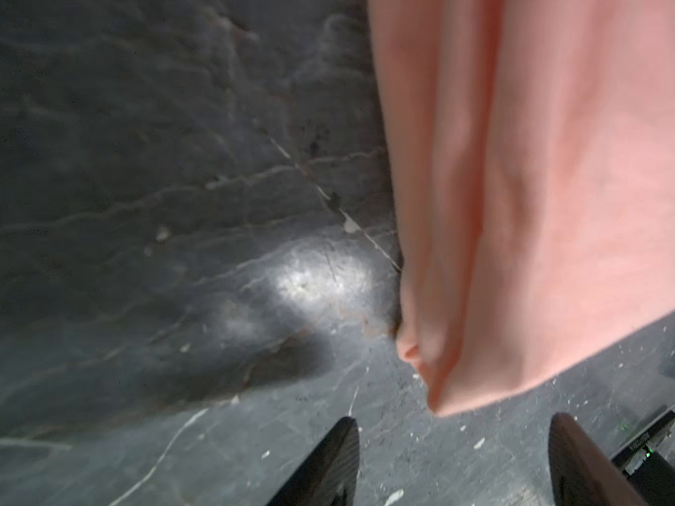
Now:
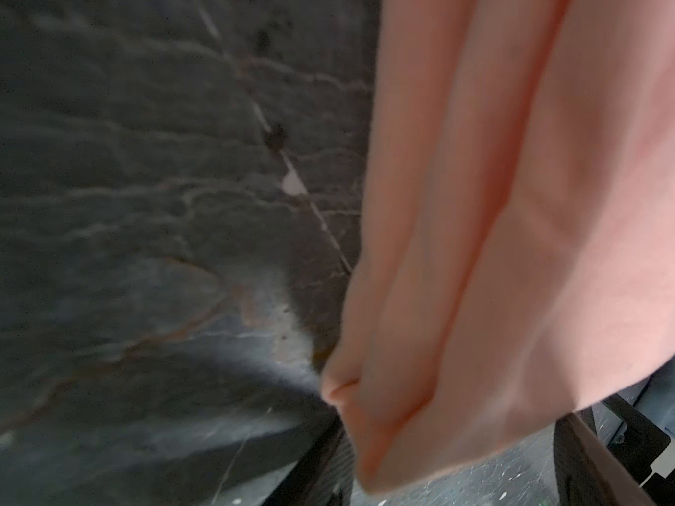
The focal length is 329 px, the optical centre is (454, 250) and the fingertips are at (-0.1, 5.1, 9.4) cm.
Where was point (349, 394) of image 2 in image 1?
[415, 355]
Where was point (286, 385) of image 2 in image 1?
[375, 352]
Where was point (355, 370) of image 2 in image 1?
[415, 339]
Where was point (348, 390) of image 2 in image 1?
[414, 352]
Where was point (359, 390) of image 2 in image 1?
[419, 352]
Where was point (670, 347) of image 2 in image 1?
out of view
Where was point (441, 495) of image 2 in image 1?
[512, 421]
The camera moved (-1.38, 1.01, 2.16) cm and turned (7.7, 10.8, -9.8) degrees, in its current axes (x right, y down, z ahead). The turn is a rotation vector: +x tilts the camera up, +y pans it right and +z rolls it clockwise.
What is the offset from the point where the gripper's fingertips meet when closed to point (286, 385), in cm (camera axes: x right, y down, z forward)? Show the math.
Match in image 1: (375, 352)
Lens distortion: small, but non-square pixels can throw off triangulation
Depth by eye ≈ 7.5 cm
Right of the camera ≈ -3.9 cm
Down from the camera ≈ 2.9 cm
From the fingertips = (right, down, depth) - fingertips = (-3.9, 2.9, 7.5) - (-0.1, 5.1, 9.4) = (-3.8, -2.2, -1.9) cm
Between the fingers? no
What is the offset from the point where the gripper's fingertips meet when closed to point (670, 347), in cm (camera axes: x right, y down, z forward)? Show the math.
Match in image 1: out of view, so can't triangulate
Depth by eye ≈ 10.8 cm
Right of the camera ≈ 7.1 cm
Down from the camera ≈ 3.0 cm
From the fingertips = (right, down, depth) - fingertips = (7.1, 3.0, 10.8) - (-0.1, 5.1, 9.4) = (7.2, -2.1, 1.4) cm
Between the fingers? no
